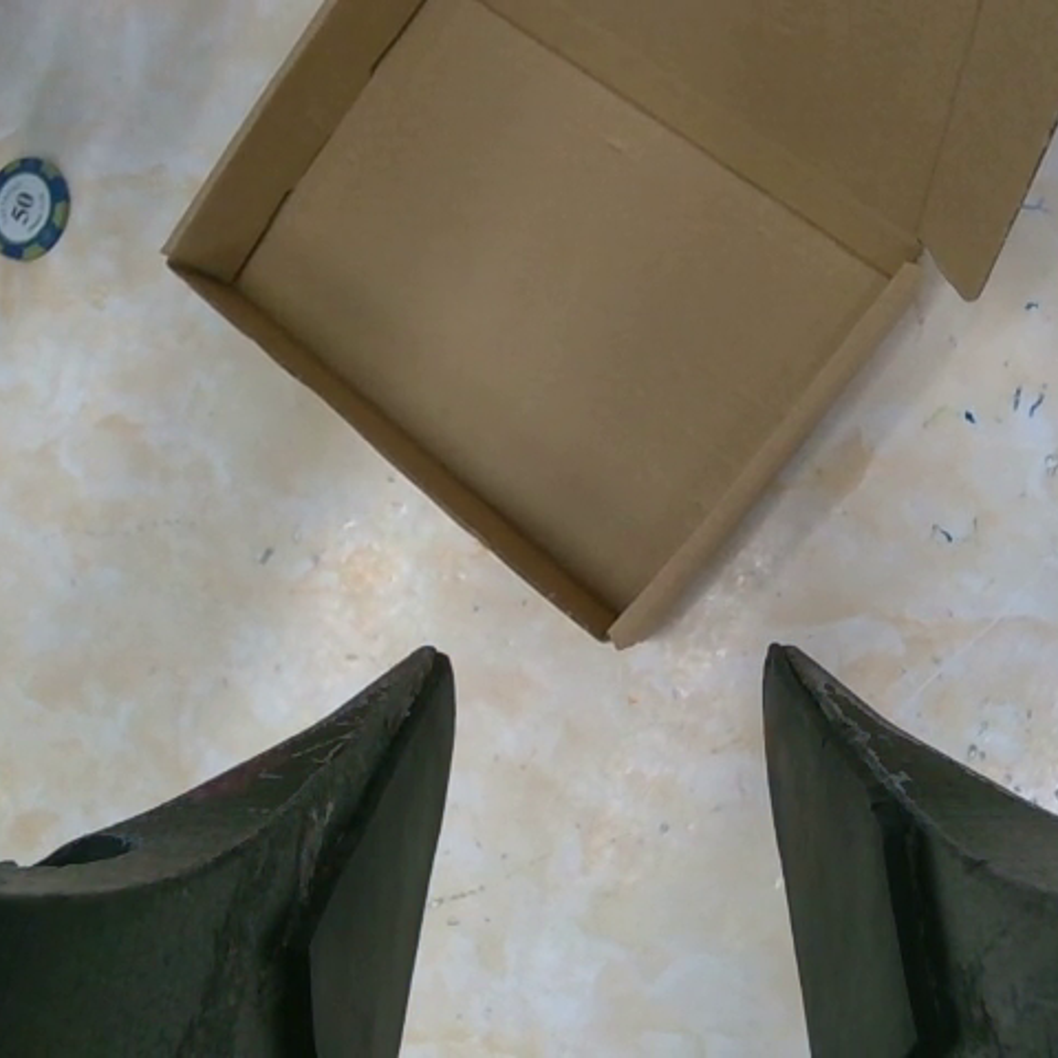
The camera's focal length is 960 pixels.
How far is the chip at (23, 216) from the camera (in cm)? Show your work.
Actual span ≈ 4.1 cm
Edges: (13, 259), (39, 156)
Apparent span = √((39 - 13)² + (259 - 156)²) = 106 px
Depth = focal length × actual span / apparent span = 960 × 4.1 / 106 = 37.1 cm
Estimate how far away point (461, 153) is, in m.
0.316
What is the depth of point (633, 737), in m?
0.292
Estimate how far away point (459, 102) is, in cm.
31.7
